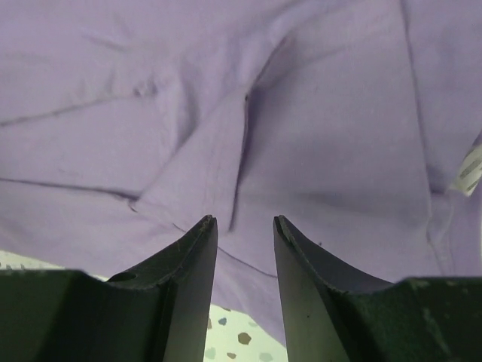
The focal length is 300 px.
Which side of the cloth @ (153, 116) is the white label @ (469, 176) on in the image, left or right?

right

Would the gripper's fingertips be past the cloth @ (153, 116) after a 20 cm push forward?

yes

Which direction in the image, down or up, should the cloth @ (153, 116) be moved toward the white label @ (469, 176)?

down

